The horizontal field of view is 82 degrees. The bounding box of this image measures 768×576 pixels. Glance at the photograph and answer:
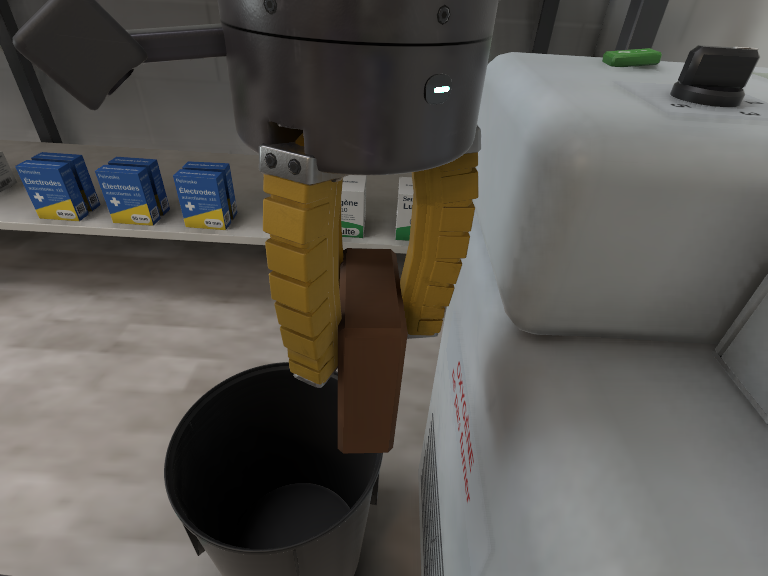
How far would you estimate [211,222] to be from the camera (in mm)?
954

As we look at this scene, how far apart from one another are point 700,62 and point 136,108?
4.931 feet

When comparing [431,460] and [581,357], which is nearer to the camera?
[581,357]

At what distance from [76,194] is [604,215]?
42.57 inches

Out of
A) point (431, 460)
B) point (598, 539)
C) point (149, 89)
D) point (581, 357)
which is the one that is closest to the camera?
point (598, 539)

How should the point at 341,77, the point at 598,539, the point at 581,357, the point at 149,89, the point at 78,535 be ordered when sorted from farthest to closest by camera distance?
the point at 149,89 > the point at 78,535 > the point at 581,357 > the point at 598,539 > the point at 341,77

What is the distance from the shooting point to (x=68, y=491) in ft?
2.33

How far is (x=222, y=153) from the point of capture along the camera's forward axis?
1324mm

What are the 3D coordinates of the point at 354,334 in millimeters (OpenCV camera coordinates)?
(-12, 20, 185)

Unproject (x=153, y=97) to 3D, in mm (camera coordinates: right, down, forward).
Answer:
(-690, -570, 1317)

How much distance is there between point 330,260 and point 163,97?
1.43 metres

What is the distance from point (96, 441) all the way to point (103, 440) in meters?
0.01

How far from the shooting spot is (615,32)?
109.6 centimetres

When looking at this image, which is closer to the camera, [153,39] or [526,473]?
[153,39]

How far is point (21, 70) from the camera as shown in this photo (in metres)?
1.21

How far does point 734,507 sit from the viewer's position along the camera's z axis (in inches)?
6.75

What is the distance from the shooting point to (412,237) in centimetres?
19.4

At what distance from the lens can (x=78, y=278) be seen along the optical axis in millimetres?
1159

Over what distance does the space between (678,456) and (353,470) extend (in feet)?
1.74

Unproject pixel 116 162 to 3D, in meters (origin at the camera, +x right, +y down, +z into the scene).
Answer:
(-0.567, -0.266, 0.932)

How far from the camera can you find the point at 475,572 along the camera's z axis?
282 mm

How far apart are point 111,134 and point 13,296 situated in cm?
59.1

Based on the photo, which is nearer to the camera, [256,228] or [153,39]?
[153,39]
